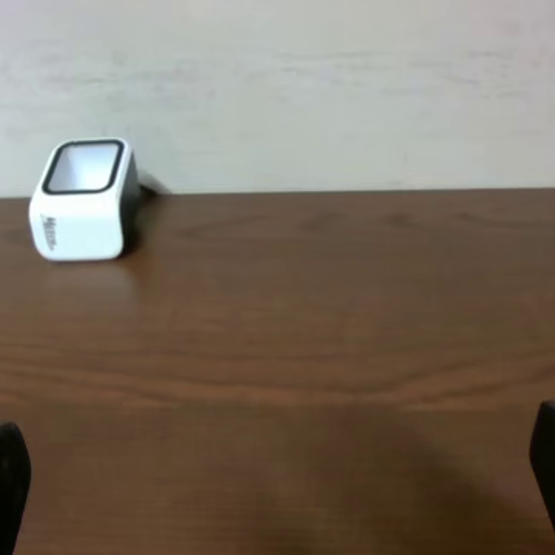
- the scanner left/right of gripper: left
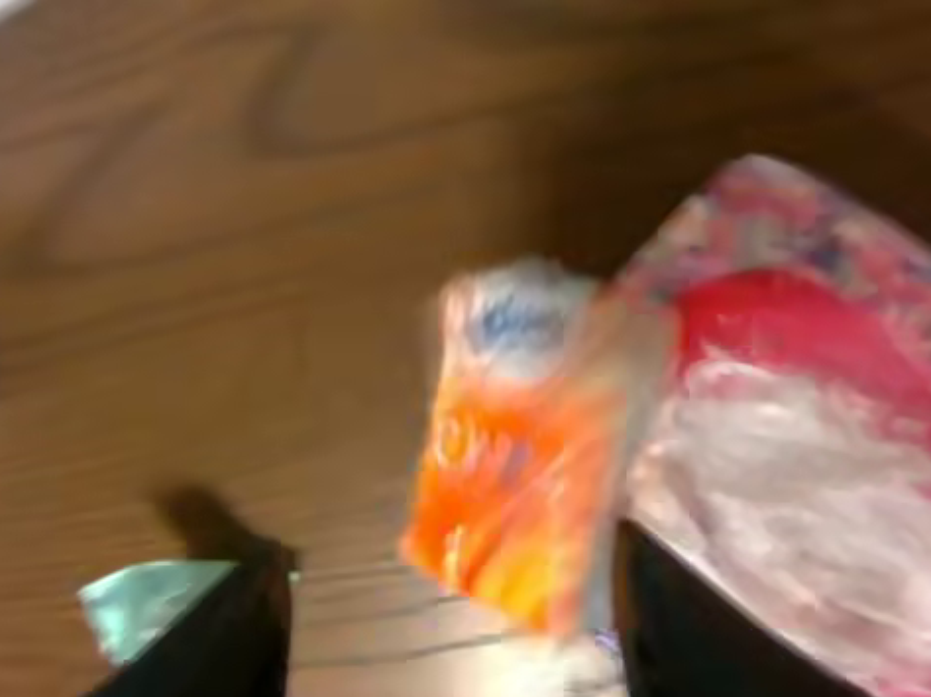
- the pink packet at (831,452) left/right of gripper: right
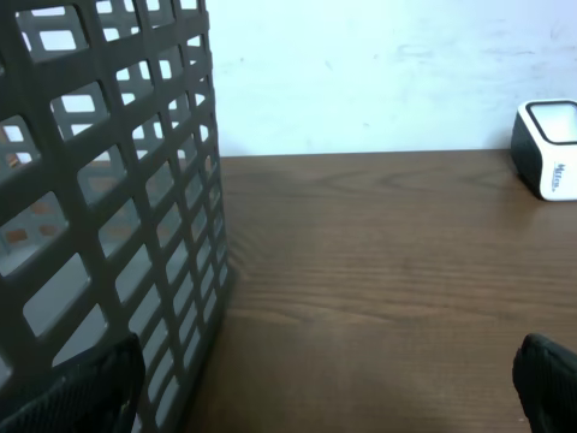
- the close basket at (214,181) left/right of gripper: left
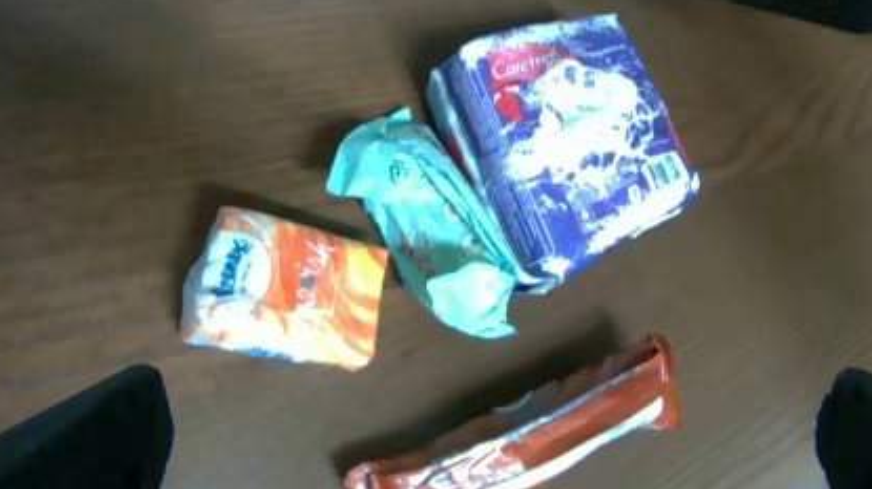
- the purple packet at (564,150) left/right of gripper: right
